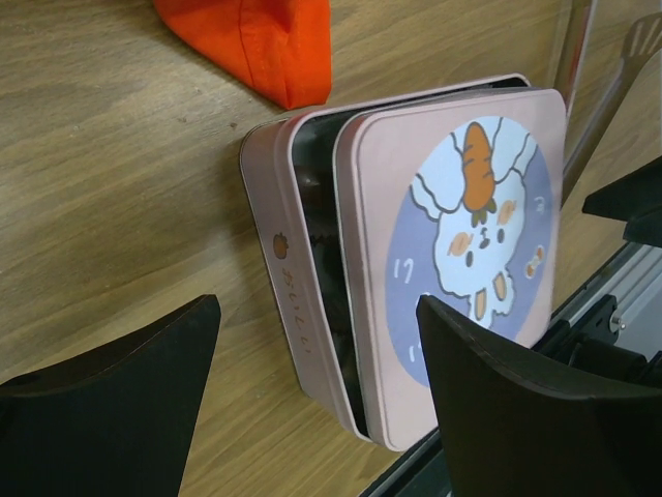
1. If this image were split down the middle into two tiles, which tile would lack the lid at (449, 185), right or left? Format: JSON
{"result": "left"}
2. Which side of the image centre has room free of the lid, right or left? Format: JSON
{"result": "left"}
